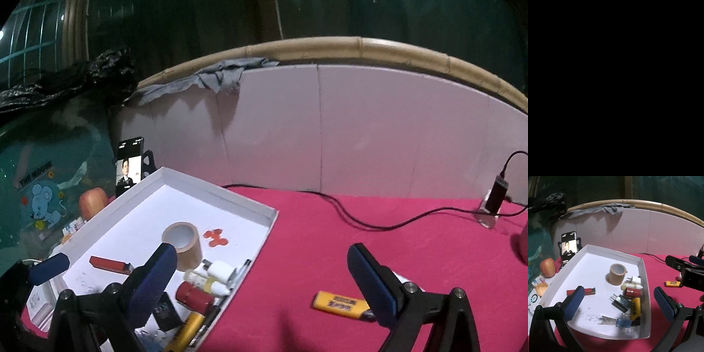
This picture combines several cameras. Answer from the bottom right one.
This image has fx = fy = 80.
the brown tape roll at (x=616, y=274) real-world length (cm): 7.0
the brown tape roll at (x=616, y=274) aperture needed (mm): 47
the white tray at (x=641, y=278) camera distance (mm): 282
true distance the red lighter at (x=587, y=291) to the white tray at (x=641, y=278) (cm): 18.2
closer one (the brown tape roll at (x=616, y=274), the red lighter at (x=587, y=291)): red lighter
